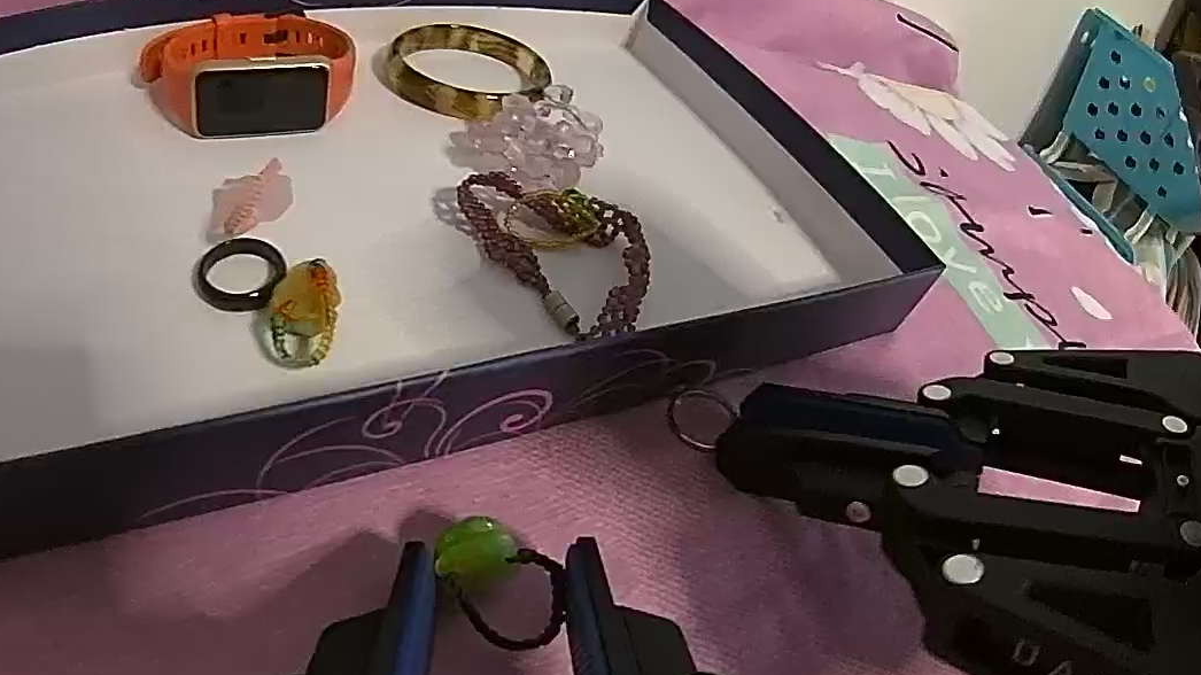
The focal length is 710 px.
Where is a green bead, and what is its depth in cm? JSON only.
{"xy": [479, 552], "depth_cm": 12.3}
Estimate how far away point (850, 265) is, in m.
0.224
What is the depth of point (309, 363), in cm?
14.9
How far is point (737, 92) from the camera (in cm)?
25.5
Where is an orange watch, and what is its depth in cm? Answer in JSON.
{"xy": [224, 75], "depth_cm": 18.1}
